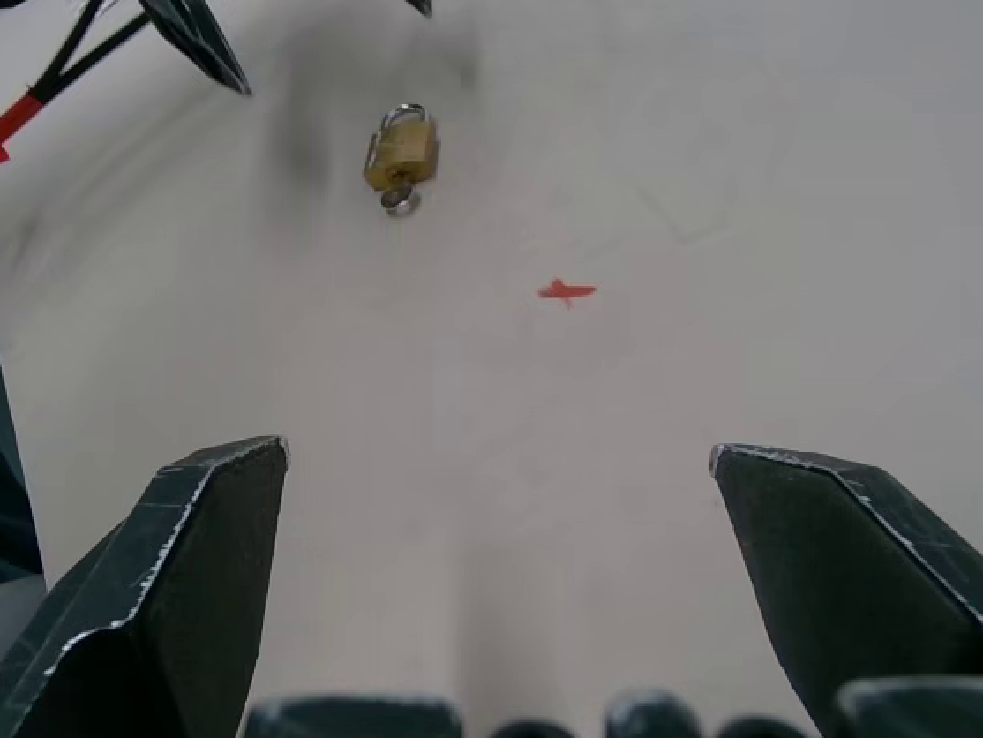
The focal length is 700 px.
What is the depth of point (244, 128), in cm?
29.7
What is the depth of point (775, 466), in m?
0.086
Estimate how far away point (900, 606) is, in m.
0.065
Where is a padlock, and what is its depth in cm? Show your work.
Position in the image: (403, 145)
Edges: (369, 147), (438, 147)
Size in pixels = 438 - 369 = 69 px
Actual size ≈ 2.6 cm
Depth = focal length × actual size / size in pixels = 700 × 2.6 / 69 = 26.4 cm
